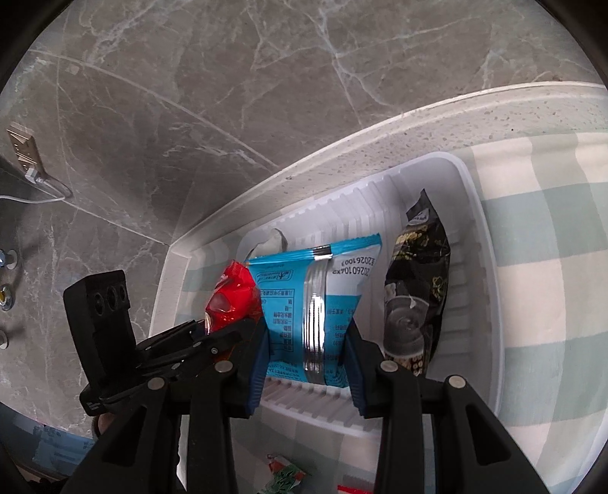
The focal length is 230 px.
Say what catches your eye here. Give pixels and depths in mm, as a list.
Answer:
- black packet (418,296): 127 mm
- blue snack packet (315,296): 106 mm

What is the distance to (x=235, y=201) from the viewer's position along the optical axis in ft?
0.998

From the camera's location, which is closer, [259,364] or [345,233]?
[259,364]

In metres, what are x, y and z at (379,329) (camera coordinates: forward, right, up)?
(0.169, 0.057, -0.052)

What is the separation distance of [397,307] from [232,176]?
0.751 ft

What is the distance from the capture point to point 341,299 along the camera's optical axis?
0.103m

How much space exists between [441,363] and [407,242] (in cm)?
8.6

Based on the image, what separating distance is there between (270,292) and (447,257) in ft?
0.355

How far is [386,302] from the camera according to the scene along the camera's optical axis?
14.2 cm

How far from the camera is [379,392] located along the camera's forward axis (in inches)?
2.66

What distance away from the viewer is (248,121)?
0.568 ft

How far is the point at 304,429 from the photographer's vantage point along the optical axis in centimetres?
18.0

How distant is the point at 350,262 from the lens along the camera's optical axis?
4.25 inches

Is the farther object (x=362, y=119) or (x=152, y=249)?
(x=152, y=249)

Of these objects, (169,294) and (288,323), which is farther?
(169,294)

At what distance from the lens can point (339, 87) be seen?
132 mm

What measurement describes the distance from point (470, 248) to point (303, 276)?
0.110 meters

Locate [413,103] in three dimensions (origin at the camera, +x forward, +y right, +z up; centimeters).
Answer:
(13.0, 8.1, 11.8)
